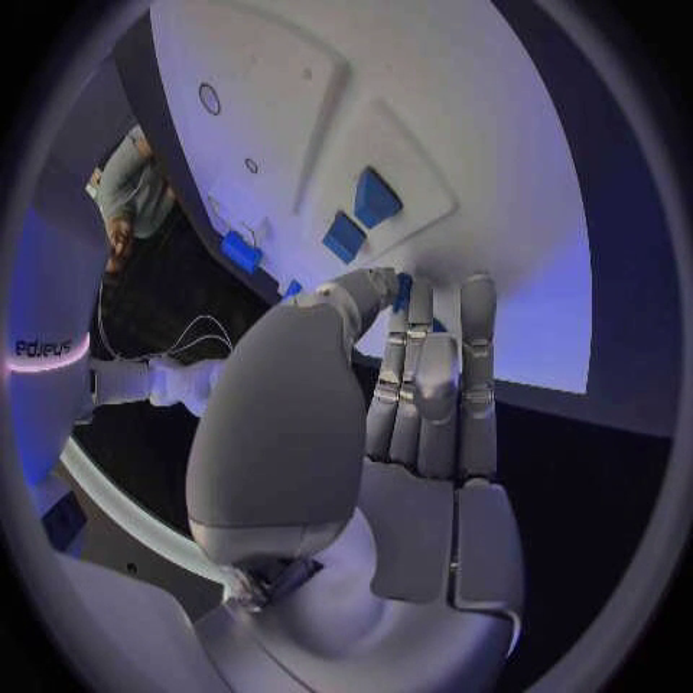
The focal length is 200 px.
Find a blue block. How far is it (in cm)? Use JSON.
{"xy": [376, 201], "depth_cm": 7.9}
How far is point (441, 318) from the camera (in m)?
0.154
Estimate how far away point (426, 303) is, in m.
0.112
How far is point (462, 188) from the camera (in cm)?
6.6
